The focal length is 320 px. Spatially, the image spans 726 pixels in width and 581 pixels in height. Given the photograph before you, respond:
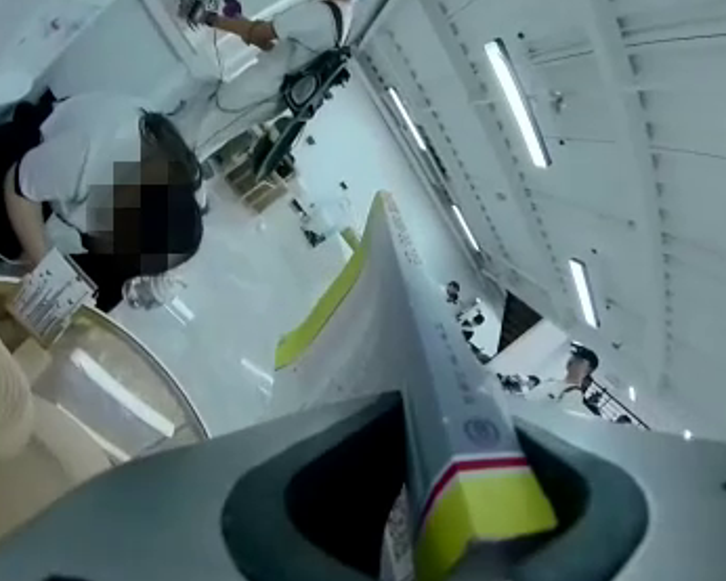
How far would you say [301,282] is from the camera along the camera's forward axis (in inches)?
152.11

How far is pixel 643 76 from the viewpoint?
1.249 m

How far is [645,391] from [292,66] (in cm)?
604.6

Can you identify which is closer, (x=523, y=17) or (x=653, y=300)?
(x=523, y=17)

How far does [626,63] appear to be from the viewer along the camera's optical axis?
126.2 centimetres

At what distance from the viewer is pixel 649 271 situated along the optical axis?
7.139 ft

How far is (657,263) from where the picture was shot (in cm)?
212.0

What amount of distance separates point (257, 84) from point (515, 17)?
87.02 inches

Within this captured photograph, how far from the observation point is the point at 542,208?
3.681 meters

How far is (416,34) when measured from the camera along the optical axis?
3.300 meters

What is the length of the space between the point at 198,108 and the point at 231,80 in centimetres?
24.1

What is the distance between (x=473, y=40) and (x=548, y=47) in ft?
3.437

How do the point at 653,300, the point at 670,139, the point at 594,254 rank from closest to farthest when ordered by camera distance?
the point at 670,139 < the point at 653,300 < the point at 594,254

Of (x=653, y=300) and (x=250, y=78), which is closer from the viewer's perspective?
(x=250, y=78)

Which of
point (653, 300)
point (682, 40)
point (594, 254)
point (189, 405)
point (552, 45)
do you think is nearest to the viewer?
point (189, 405)

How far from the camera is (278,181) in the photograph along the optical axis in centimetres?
368.8

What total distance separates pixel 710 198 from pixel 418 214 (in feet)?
16.867

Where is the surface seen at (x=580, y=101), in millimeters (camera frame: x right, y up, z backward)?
(1749, 1508, -1905)

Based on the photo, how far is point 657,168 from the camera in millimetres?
1628

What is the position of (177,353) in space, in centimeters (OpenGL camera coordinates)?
(-84.6, -30.3, -140.3)

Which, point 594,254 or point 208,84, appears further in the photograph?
point 594,254

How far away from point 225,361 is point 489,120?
3601 mm

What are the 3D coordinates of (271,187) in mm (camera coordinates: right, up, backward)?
(-1117, 1198, -3656)
